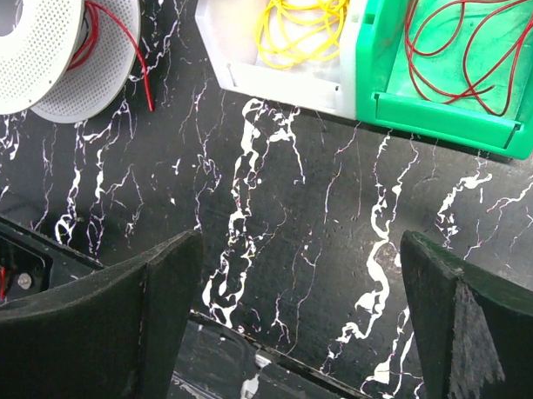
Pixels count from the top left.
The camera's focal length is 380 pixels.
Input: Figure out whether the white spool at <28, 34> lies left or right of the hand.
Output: left
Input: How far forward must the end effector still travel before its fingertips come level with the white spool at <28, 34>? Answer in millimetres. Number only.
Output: 246
